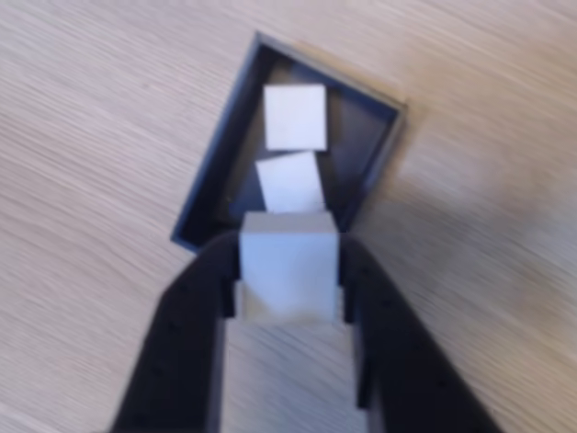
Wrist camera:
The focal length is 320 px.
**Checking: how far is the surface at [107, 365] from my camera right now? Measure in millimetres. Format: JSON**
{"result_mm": 209}

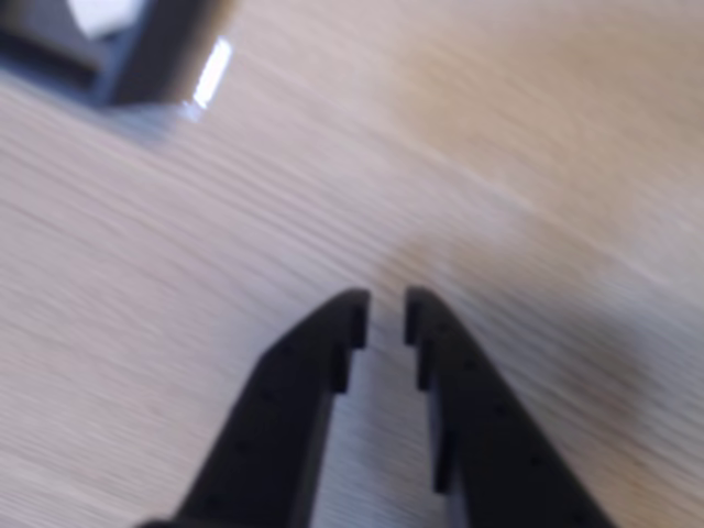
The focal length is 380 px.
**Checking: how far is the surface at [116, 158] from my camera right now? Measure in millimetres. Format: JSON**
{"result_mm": 152}

